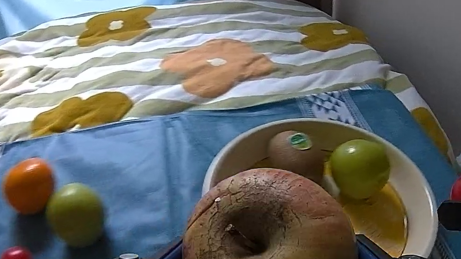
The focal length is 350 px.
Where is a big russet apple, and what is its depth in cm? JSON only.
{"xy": [270, 253], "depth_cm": 11.5}
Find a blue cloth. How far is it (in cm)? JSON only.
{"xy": [146, 162], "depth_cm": 34.5}
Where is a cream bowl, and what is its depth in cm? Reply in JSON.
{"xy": [425, 199], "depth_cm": 29.2}
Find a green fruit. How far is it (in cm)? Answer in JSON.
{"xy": [75, 220], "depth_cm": 24.5}
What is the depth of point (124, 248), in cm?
27.0
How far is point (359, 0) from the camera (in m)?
1.252
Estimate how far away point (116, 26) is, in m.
1.036
